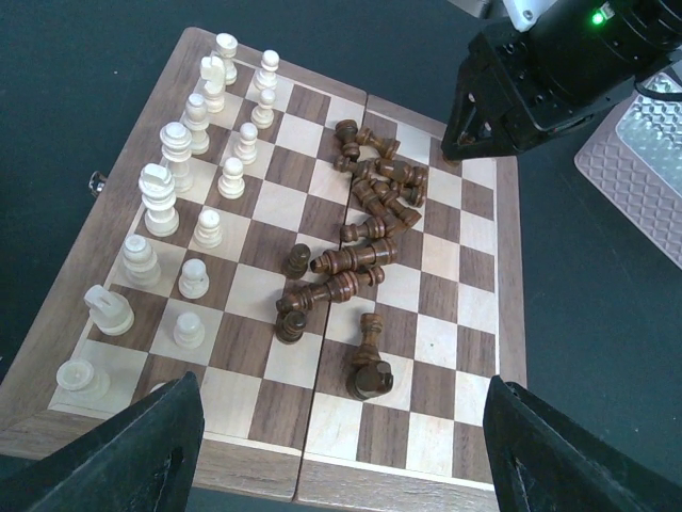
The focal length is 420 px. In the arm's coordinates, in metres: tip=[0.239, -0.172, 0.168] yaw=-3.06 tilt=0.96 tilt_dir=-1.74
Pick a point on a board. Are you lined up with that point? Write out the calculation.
Board: pixel (261, 383)
Spot straight below the gripper: (256, 437)
Error right in the image ≈ 0.000 m
Error up in the image ≈ 0.027 m
Image right, in the arm's axes = (cos(yaw), sin(yaw)) = (cos(-3.06), sin(-3.06)) = (-0.997, -0.082)
Image up, in the arm's axes = (-sin(yaw), cos(yaw)) = (0.082, -0.997)
Move = error right × image right + error up × image up = 0.000 × (-0.997, -0.082) + 0.027 × (0.082, -0.997) = (0.002, -0.027) m
Goal = tip + move = (0.239, -0.172) + (0.002, -0.027) = (0.241, -0.199) m
Distance to move = √(0.002² + (-0.027)²) = 0.027 m
Lined up (within 0.02 m)? 0.027 ≥ 0.02, so no
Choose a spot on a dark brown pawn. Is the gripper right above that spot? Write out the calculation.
Dark brown pawn: pixel (387, 146)
Spot straight below the gripper: (256, 437)
Error right in the image ≈ 0.070 m
Error up in the image ≈ 0.194 m
Image right, in the arm's axes = (cos(yaw), sin(yaw)) = (cos(-3.06), sin(-3.06)) = (-0.997, -0.082)
Image up, in the arm's axes = (-sin(yaw), cos(yaw)) = (0.082, -0.997)
Move = error right × image right + error up × image up = 0.070 × (-0.997, -0.082) + 0.194 × (0.082, -0.997) = (-0.054, -0.199) m
Goal = tip + move = (0.239, -0.172) + (-0.054, -0.199) = (0.185, -0.371) m
Distance to move = √((-0.054)² + (-0.199)²) = 0.206 m
Lined up (within 0.02 m)? 0.206 ≥ 0.02, so no
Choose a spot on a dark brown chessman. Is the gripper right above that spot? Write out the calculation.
Dark brown chessman: pixel (370, 379)
Spot straight below the gripper: (256, 437)
Error right in the image ≈ 0.050 m
Error up in the image ≈ 0.028 m
Image right, in the arm's axes = (cos(yaw), sin(yaw)) = (cos(-3.06), sin(-3.06)) = (-0.997, -0.082)
Image up, in the arm's axes = (-sin(yaw), cos(yaw)) = (0.082, -0.997)
Move = error right × image right + error up × image up = 0.050 × (-0.997, -0.082) + 0.028 × (0.082, -0.997) = (-0.048, -0.032) m
Goal = tip + move = (0.239, -0.172) + (-0.048, -0.032) = (0.191, -0.204) m
Distance to move = √((-0.048)² + (-0.032)²) = 0.058 m
Lined up (within 0.02 m)? 0.058 ≥ 0.02, so no
